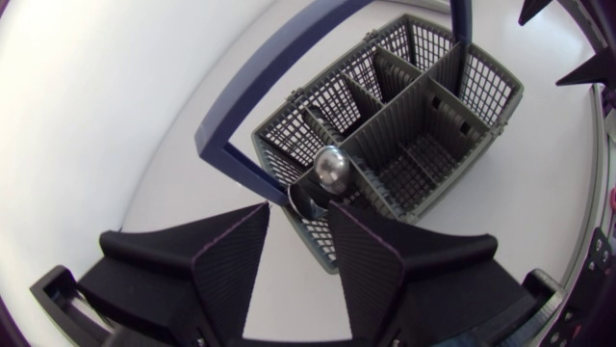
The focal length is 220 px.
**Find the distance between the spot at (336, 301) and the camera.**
About 22.0 cm from the camera.

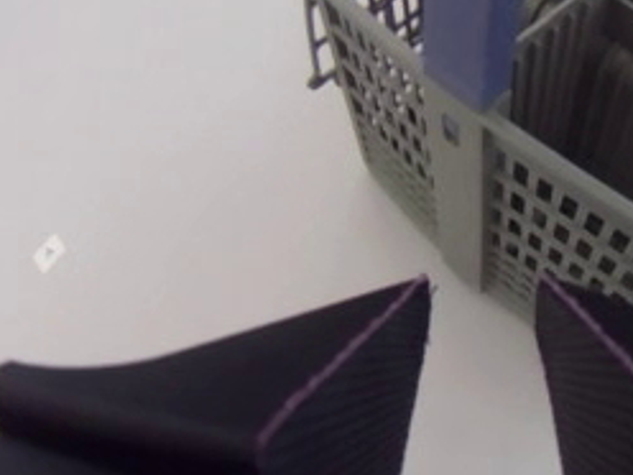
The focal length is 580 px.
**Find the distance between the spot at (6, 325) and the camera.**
About 27.0 cm from the camera.

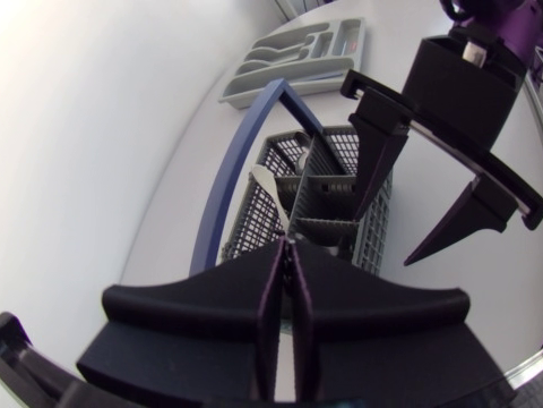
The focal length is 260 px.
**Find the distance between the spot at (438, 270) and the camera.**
About 25.4 cm from the camera.

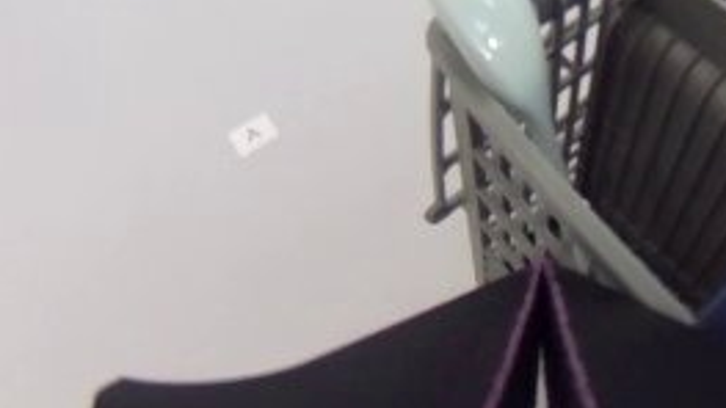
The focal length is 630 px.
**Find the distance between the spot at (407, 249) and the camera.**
About 21.6 cm from the camera.

